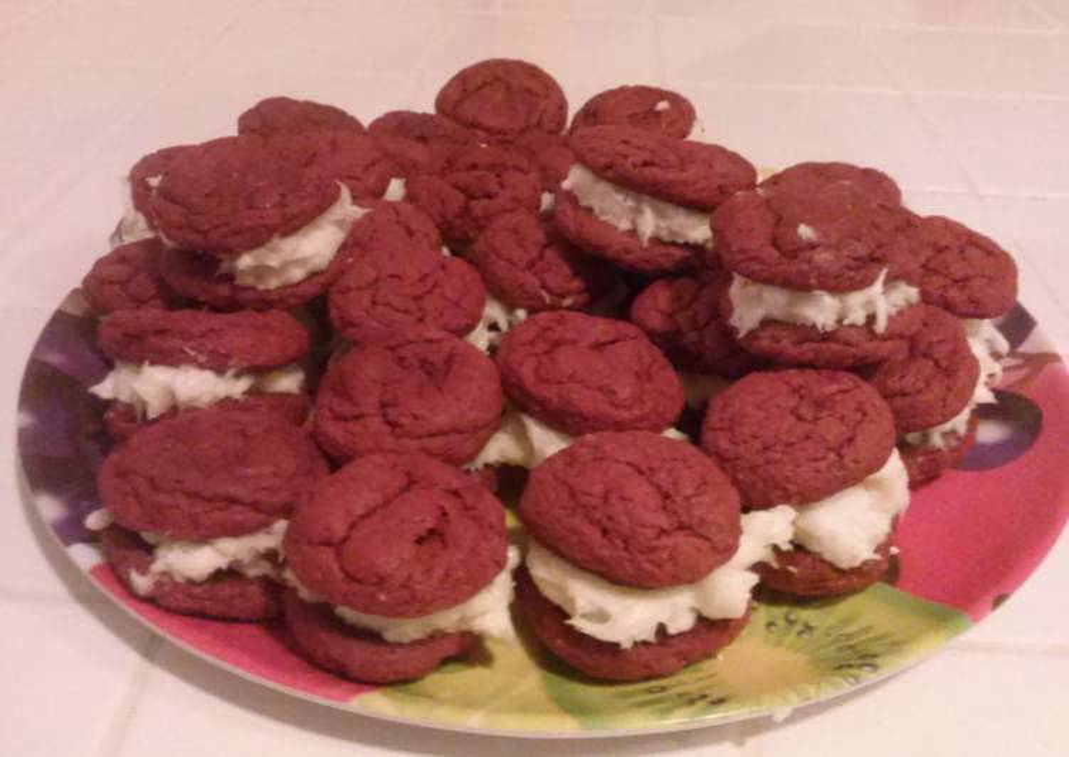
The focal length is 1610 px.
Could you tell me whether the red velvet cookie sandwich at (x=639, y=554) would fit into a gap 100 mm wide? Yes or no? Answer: Yes
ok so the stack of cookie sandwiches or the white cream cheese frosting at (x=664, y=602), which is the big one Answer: The stack of cookie sandwiches
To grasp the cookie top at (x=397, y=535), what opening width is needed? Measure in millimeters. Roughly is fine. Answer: About 59 mm
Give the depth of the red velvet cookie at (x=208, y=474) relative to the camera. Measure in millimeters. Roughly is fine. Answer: About 454 mm
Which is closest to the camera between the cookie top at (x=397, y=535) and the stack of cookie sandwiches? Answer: The cookie top
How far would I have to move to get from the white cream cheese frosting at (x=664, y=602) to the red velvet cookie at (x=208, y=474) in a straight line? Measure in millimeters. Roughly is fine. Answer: About 132 mm
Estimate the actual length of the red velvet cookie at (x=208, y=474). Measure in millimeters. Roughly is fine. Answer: About 64 mm
